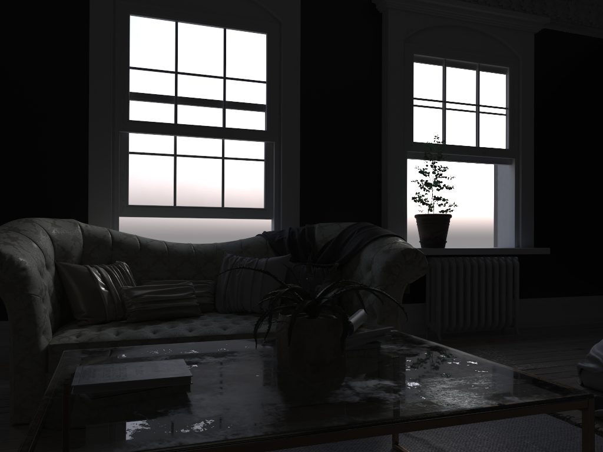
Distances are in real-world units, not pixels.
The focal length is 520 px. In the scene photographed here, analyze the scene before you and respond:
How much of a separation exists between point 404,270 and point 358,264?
442 mm

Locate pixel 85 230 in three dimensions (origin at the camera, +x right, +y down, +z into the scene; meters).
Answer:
(-1.55, -0.04, 3.75)

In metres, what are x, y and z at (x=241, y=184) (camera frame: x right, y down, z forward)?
(-0.55, -0.48, 4.83)

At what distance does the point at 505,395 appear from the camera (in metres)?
1.44

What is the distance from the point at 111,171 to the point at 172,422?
139 inches

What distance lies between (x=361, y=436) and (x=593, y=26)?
6.78 m

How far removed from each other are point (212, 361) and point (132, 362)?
0.33 meters

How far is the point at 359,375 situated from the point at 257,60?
12.6 ft

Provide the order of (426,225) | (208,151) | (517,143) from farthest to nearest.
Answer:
1. (517,143)
2. (426,225)
3. (208,151)

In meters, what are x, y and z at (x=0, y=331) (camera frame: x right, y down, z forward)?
(-2.40, 0.76, 4.17)

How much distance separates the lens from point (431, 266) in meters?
5.23

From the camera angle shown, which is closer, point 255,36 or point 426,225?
point 255,36

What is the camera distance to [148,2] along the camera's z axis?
177 inches

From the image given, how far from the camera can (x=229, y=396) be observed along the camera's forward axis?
1416mm

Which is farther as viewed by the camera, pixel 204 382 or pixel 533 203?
pixel 533 203

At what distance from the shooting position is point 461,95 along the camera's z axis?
5.58 m

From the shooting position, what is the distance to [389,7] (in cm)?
523

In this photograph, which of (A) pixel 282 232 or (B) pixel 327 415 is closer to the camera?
(B) pixel 327 415

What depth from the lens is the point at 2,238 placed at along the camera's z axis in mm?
2982

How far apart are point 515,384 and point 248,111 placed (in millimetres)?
3787

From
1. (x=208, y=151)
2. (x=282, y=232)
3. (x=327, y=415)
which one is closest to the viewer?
(x=327, y=415)

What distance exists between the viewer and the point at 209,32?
4.68 meters

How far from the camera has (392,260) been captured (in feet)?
11.5
